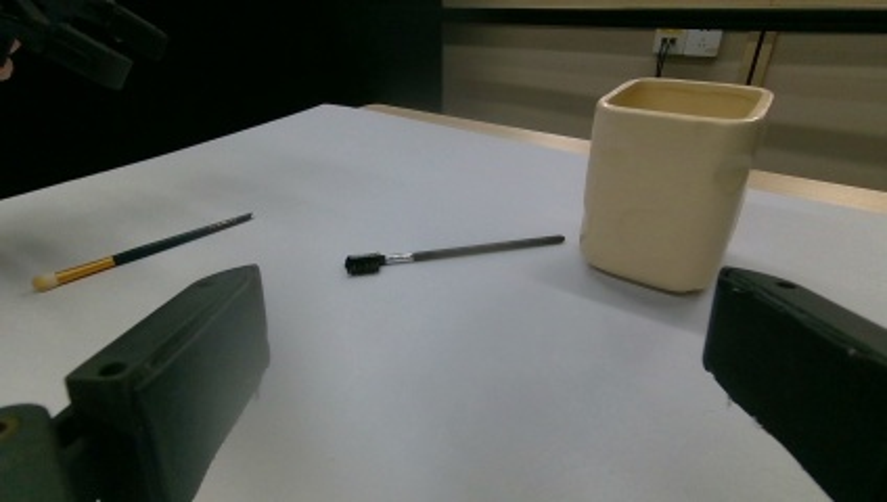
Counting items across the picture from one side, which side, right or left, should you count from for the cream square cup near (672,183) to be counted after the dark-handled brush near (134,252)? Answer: left
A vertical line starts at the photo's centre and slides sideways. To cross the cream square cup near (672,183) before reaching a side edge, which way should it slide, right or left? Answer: right
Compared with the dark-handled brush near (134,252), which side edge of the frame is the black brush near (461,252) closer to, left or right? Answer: right
